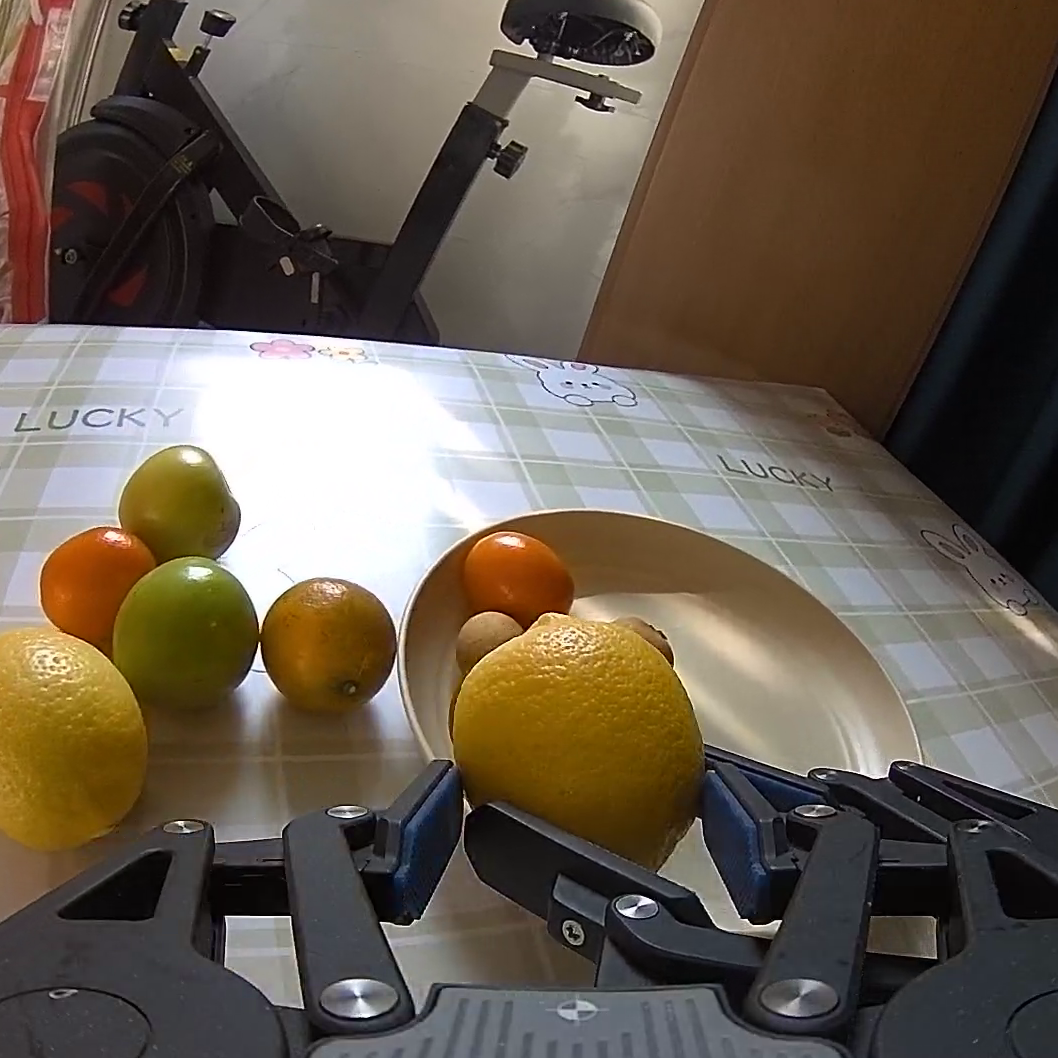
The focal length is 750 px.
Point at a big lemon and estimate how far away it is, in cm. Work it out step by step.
Location: (574, 722)
Edges: (462, 685), (702, 770)
Size in the image = √((702 - 462)² + (770 - 685)²) = 255 px
Real size ≈ 4.9 cm
Distance from the camera = focal length · real size / size in the image = 750 · 4.9 / 255 = 14.4 cm
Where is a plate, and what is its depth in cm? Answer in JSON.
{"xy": [780, 682], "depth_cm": 30.4}
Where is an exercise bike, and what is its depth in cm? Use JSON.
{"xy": [141, 253], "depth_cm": 93.9}
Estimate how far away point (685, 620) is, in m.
0.320
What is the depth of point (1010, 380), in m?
0.572
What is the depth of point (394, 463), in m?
0.353
